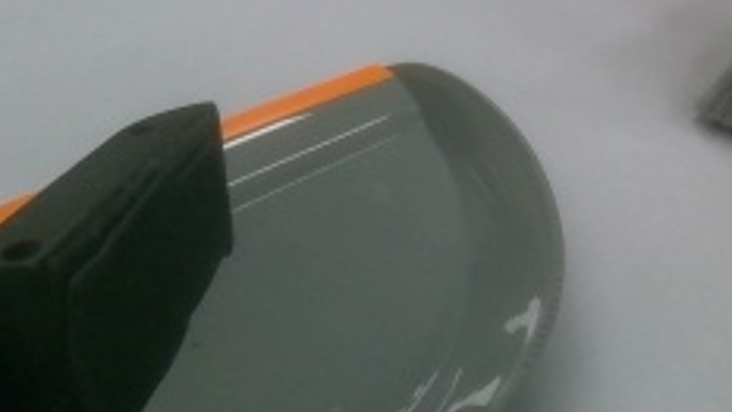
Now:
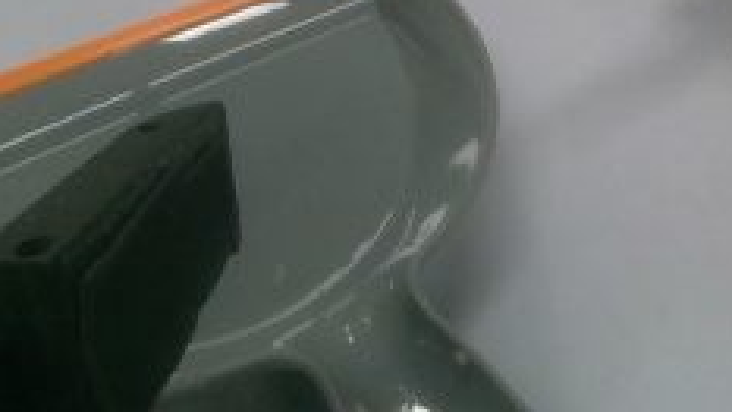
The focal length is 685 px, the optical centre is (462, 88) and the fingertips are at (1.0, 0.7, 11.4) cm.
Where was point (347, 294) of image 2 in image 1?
out of view
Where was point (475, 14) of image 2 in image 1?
[532, 142]
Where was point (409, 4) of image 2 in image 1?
[460, 122]
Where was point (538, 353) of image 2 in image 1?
out of view
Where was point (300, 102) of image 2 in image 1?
[347, 223]
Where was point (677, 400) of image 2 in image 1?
out of view
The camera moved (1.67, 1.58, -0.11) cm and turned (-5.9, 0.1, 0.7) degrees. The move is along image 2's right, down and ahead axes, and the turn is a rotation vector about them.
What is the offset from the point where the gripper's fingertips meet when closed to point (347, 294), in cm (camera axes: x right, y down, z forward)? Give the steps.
In image 1: out of view, so can't triangulate
Depth by eye ~ 17.5 cm
Right of the camera = (x - centre x) * depth / focal length = (347 - 462) * 17.5 / 685 = -2.9 cm
Down from the camera = (y - centre y) * depth / focal length = (294 - 88) * 17.5 / 685 = 5.3 cm
From the fingertips = (right, down, depth) - fingertips = (-2.9, 5.3, 17.5) - (1.0, 0.7, 11.4) = (-3.9, 4.6, 6.1) cm
Between the fingers? no
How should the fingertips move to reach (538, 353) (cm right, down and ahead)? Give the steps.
In image 1: out of view, so can't triangulate
Depth by eye ~ 16.9 cm
Right of the camera = (x - centre x) * depth / focal length = (538 - 462) * 16.9 / 685 = 1.9 cm
Down from the camera = (y - centre y) * depth / focal length = (353 - 88) * 16.9 / 685 = 6.5 cm
From the fingertips = (right, down, depth) - fingertips = (1.9, 6.5, 16.9) - (1.0, 0.7, 11.4) = (0.9, 5.8, 5.5) cm
Between the fingers? no
